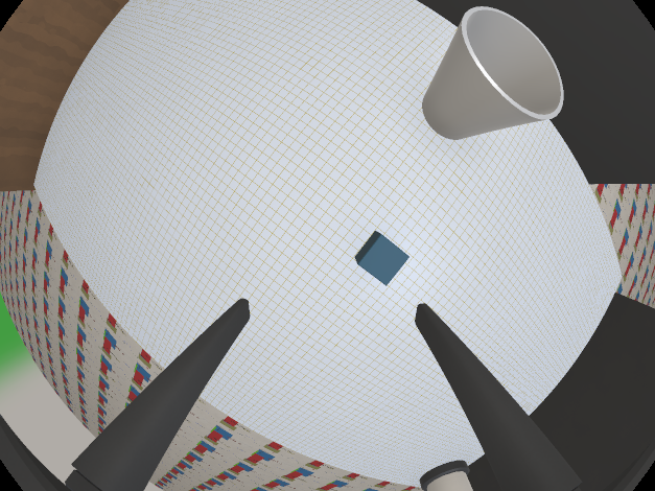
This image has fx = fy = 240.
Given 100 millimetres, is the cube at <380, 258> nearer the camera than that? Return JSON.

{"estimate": false}

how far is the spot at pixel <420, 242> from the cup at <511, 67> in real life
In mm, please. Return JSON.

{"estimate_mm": 169}

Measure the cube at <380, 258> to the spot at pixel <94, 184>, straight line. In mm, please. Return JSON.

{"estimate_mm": 348}

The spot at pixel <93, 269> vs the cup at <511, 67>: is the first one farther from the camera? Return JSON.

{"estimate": true}

